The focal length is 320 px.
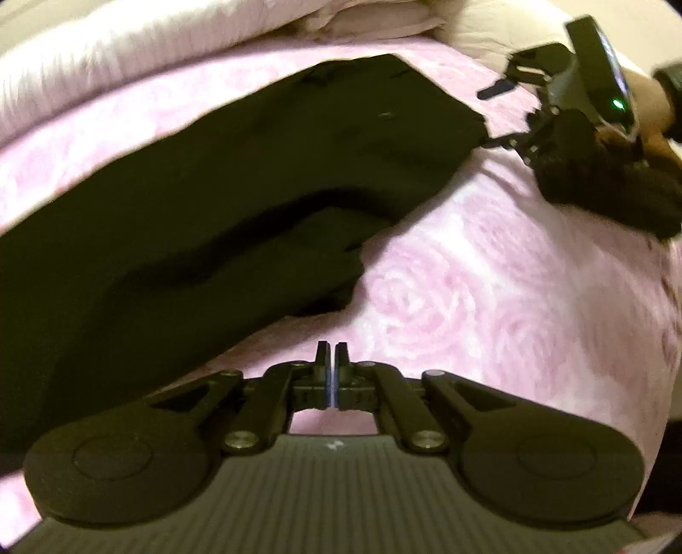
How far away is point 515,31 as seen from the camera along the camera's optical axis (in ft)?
1.734

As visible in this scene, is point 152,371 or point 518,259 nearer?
point 152,371

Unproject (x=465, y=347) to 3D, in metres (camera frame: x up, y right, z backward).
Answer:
(-0.051, 0.094, -0.219)

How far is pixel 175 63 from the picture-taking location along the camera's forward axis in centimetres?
36.3

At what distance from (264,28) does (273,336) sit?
0.503 m

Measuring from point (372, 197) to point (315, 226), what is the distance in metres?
0.054

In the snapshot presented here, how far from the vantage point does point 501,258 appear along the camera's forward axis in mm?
266

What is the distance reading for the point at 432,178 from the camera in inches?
11.09

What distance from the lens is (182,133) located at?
0.843ft

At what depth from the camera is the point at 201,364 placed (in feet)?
0.584

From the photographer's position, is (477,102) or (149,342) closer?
(149,342)

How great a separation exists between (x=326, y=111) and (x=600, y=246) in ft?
1.203

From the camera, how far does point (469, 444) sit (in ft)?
0.188

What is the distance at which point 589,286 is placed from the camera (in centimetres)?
26.7

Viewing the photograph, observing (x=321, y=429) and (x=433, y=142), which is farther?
(x=433, y=142)

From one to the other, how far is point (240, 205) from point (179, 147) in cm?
10.1

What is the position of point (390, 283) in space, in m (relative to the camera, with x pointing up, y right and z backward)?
(-0.004, 0.039, -0.236)

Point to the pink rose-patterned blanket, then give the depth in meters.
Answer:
(490,298), 0.244 meters
